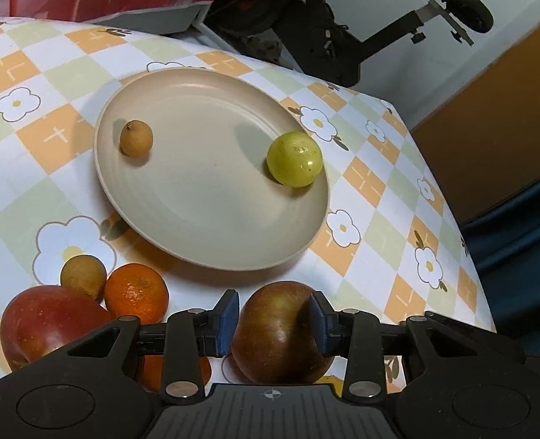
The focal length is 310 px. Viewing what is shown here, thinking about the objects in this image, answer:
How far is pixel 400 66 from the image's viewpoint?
3.777 feet

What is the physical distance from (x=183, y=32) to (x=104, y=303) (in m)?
1.290

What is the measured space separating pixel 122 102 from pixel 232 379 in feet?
0.712

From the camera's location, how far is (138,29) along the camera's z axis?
85.7 centimetres

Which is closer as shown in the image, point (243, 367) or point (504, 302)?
point (243, 367)

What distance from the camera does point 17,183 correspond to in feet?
0.531

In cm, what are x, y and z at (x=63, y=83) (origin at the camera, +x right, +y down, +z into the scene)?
(-18.5, -12.2, 21.4)

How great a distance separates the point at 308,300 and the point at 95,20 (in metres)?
0.962

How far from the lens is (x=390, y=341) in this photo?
3.65 inches

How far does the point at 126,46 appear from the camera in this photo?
0.899 feet

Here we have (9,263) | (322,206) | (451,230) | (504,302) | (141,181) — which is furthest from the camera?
(504,302)

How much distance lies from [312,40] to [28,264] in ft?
3.817

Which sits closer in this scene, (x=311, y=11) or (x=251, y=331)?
(x=251, y=331)

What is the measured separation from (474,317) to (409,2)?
1.220 meters

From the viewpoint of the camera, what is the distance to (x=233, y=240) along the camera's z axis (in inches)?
8.95

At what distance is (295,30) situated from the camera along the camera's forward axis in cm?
105.4

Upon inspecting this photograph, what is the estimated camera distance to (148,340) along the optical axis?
0.297 ft

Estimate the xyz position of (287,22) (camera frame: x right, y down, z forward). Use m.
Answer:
(0.067, -0.780, 1.051)

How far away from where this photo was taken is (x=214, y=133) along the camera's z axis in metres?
0.265

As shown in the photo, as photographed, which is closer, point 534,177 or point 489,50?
point 534,177

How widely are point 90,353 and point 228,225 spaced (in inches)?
6.37

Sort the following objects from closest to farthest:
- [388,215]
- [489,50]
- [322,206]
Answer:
[322,206], [388,215], [489,50]

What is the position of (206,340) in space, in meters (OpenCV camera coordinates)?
(-0.022, 0.040, 0.098)
